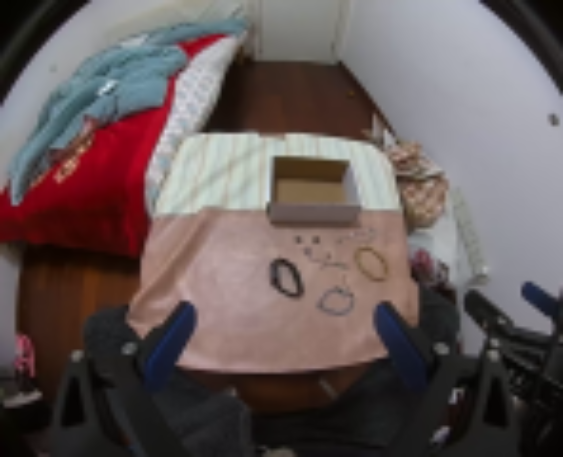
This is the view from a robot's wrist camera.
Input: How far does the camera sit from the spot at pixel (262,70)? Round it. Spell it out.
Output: One hundred sixty-two centimetres.
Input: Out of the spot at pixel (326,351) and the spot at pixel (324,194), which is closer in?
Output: The spot at pixel (326,351).
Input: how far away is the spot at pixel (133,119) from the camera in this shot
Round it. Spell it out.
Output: Fifty-one centimetres.
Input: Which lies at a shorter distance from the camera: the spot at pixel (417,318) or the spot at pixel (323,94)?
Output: The spot at pixel (417,318).
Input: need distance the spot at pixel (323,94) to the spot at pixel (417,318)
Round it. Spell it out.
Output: One hundred seventy-four centimetres.
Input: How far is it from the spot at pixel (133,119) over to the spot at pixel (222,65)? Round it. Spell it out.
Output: Sixty-six centimetres.
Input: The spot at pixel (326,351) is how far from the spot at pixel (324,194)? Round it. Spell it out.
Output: Thirty-three centimetres.
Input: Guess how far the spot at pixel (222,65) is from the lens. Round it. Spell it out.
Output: Eighty-four centimetres.
